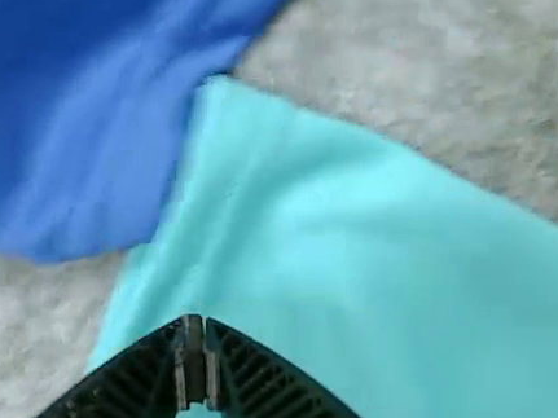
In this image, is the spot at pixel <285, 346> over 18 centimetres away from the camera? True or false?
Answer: False
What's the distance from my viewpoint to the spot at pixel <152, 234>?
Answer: Roughly 12.9 centimetres
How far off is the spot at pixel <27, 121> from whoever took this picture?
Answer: Roughly 11.7 centimetres
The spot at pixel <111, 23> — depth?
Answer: Roughly 12.2 centimetres
